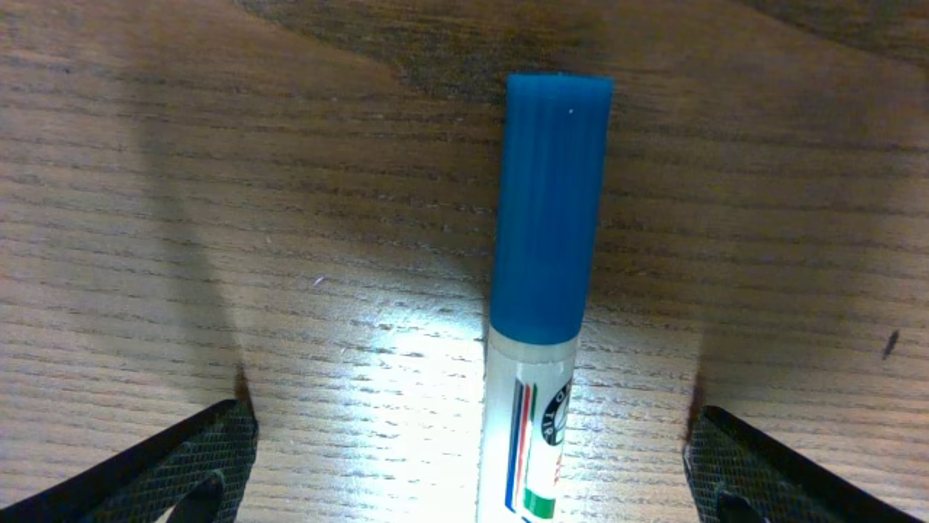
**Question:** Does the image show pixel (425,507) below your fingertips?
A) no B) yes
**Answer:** B

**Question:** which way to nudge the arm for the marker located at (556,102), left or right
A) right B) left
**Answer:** A

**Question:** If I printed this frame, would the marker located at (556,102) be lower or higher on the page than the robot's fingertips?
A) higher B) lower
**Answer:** A

